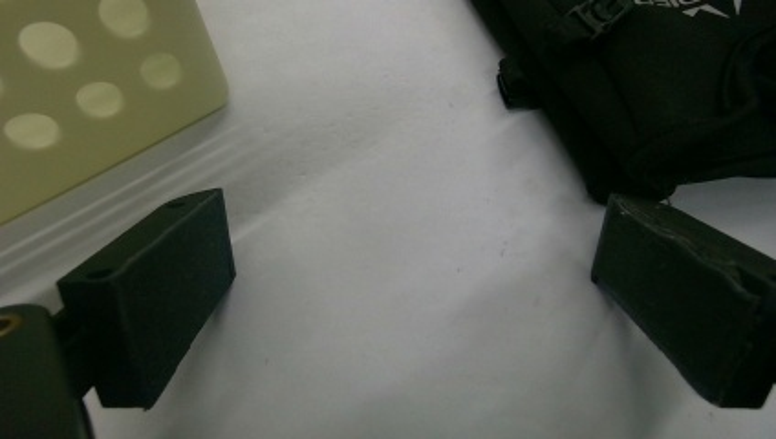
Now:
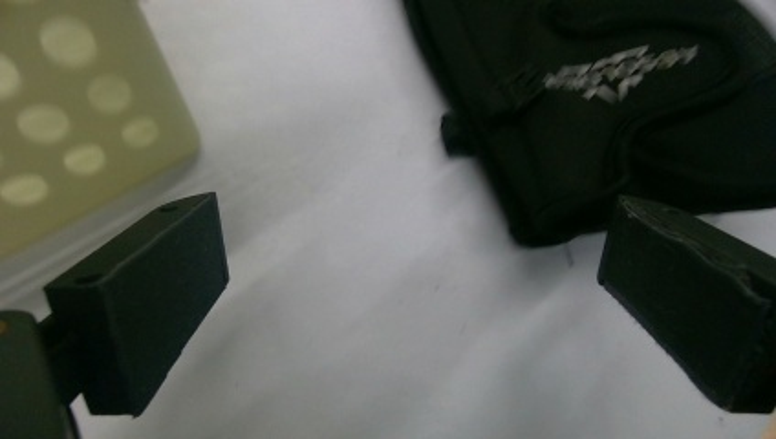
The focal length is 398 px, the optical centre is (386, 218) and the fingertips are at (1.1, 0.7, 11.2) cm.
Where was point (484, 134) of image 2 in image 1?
[552, 74]
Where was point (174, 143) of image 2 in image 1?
[201, 94]
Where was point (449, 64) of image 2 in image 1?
[506, 4]
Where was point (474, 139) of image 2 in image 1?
[540, 82]
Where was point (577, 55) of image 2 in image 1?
out of view
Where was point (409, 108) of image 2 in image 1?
[460, 59]
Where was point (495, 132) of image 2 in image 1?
[567, 68]
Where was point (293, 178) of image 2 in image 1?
[331, 134]
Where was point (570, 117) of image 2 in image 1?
[668, 37]
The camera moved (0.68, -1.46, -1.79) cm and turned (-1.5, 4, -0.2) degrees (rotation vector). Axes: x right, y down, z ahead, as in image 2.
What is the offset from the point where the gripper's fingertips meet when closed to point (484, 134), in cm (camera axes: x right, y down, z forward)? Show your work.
Same point in image 1: (552, 74)
Lens distortion: small
Without the rotation = (552, 74) rotated by (1.5, -4, 0.2) degrees = (522, 67)
Disparity in y = 67 - 134 = -67 px
Pixels from centre = 67 - 218 = -151 px
Depth = (focal length × move down - pixels from centre × move ahead) / disparity = (398 × (-1.46) - (-151) × (-1.79)) / (-67) = (-581.08 - 270.29) / (-67) = -851.37 / (-67) = 12.7 cm
Right of the camera = (x - centre x) × depth / focal length = (484 - 386) × 12.7 / 398 = 3.1 cm
Down from the camera = (y - centre y) × depth / focal length = (134 - 218) × 12.7 / 398 = -2.7 cm
Offset = (right, down, depth) - fingertips = (3.1, -2.7, 12.7) - (1.1, 0.7, 11.2) = (2.0, -3.4, 1.5) cm
Is that point where the fingertips would close? no
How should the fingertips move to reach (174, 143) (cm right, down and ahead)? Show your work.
Same point in image 1: (201, 94)
Lens distortion: small
Without the rotation = (201, 94) rotated by (1.5, -4, 0.2) degrees = (165, 77)
Disparity in y = 77 - 143 = -66 px
Pixels from centre = 77 - 218 = -141 px
Depth = (focal length × move down - pixels from centre × move ahead) / disparity = (398 × (-1.46) - (-141) × (-1.79)) / (-66) = (-581.08 - 252.39) / (-66) = -833.47 / (-66) = 12.6 cm
Right of the camera = (x - centre x) × depth / focal length = (174 - 386) × 12.6 / 398 = -6.7 cm
Down from the camera = (y - centre y) × depth / focal length = (143 - 218) × 12.6 / 398 = -2.4 cm
Offset = (right, down, depth) - fingertips = (-6.7, -2.4, 12.6) - (1.1, 0.7, 11.2) = (-7.8, -3.1, 1.4) cm
Is that point where the fingertips would close? no
